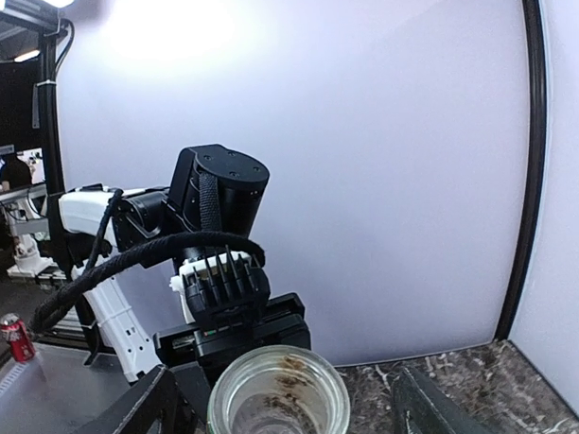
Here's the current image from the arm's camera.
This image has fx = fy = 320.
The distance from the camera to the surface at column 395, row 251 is 0.618 m.
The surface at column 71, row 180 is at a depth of 0.548 m.
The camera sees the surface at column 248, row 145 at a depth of 0.551 m.
